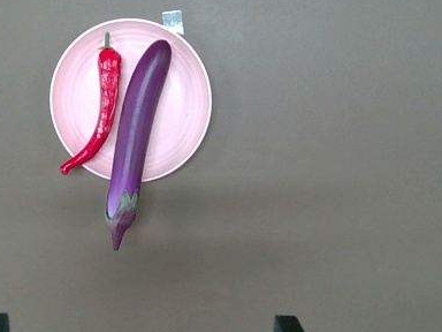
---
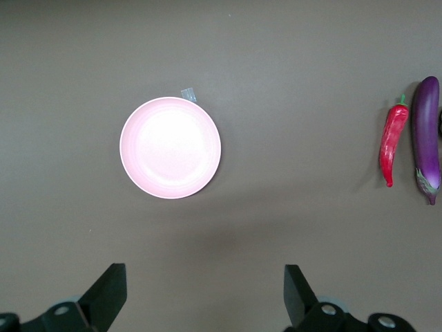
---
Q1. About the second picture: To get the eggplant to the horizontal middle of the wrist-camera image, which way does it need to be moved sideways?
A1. left

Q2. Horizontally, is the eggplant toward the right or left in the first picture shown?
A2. left

